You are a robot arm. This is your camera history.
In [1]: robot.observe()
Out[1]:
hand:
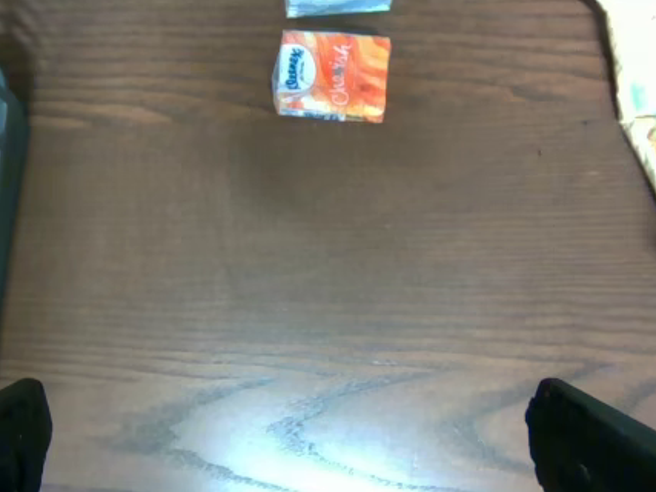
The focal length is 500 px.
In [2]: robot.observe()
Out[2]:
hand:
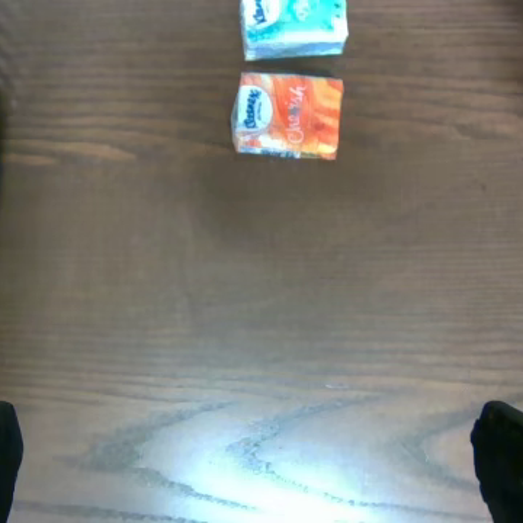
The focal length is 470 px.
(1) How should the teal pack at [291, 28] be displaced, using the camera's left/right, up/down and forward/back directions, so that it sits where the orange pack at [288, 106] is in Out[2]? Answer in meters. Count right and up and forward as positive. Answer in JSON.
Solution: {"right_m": -0.003, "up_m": -0.058, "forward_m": -0.005}
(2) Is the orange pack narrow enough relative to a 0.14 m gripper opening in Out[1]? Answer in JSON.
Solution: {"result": true}
